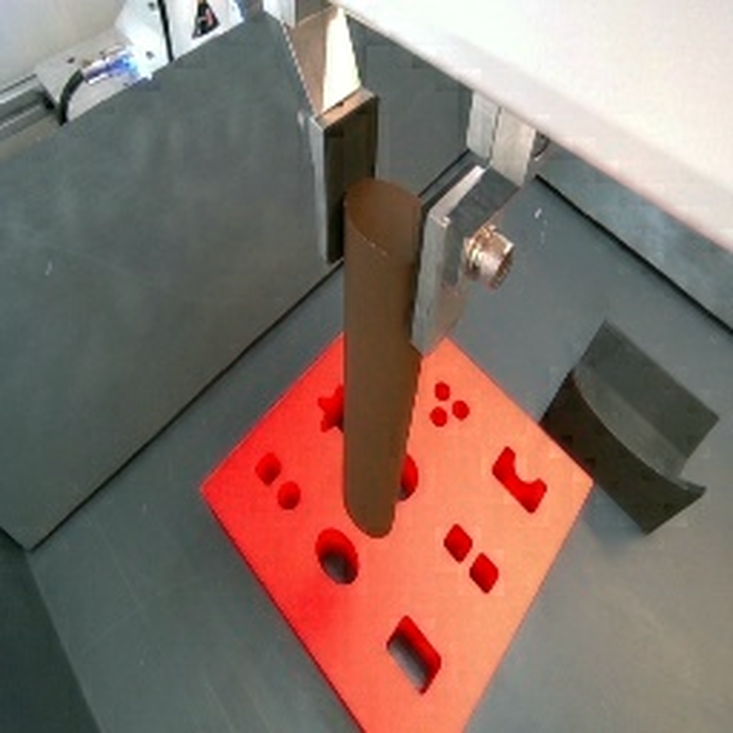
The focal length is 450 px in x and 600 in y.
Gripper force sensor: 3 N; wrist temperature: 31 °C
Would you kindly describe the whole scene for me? A gripper is holding a long brown cylinder above a red board with holes of various shapes. A dark block with a curved side lies nearby on a grey surface. Grey panels stand around the work area, and some white equipment is visible in the top left.
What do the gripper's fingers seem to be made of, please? Metal
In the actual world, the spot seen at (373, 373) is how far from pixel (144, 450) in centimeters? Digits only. 32.9
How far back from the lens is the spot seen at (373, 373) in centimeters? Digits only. 17.2
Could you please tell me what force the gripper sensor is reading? 3 N
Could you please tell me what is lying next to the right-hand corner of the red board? A dark block with a curved cutout
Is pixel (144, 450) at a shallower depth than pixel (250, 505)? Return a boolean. false
